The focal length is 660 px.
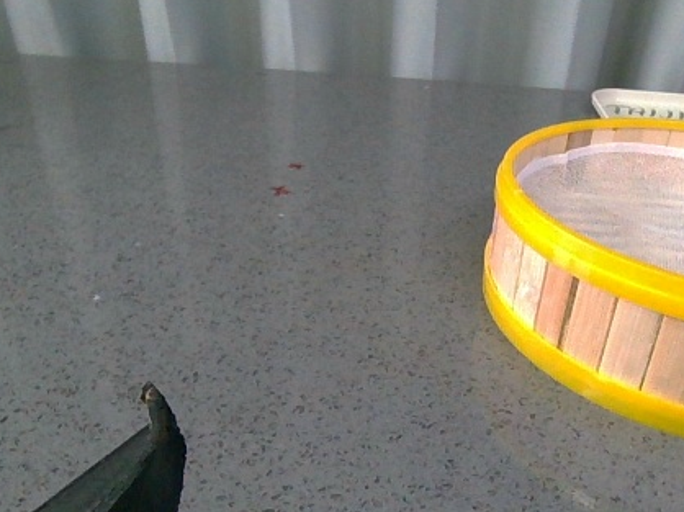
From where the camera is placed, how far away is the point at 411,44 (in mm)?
733

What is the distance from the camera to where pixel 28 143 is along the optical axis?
549mm

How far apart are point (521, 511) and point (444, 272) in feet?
0.55

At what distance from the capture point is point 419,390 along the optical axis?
0.27m

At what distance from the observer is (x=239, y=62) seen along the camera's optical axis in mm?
792

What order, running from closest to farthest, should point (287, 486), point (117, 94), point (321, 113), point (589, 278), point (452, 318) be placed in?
point (287, 486) → point (589, 278) → point (452, 318) → point (321, 113) → point (117, 94)

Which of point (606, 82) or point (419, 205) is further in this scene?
point (606, 82)

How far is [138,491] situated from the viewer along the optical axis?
0.08 meters

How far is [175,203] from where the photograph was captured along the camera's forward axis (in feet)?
1.45

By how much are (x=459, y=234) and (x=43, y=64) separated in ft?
2.01

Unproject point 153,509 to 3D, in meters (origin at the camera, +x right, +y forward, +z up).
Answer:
(-0.025, 0.087, -0.034)

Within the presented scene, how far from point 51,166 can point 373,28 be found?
1.297 feet

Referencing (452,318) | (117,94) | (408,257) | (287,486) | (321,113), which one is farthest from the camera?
(117,94)

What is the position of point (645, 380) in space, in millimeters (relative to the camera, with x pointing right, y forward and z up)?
(120, 247, -49)

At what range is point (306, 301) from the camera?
335mm

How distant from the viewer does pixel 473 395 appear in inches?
10.64

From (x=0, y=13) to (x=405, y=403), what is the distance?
776 millimetres

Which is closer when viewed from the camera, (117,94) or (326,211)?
(326,211)

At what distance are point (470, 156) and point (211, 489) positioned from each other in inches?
14.83

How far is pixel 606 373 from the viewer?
25.7 centimetres

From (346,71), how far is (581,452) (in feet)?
2.01

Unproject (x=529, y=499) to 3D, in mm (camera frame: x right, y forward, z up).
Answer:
(66, 220, -86)

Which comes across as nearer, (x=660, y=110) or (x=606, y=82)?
(x=660, y=110)
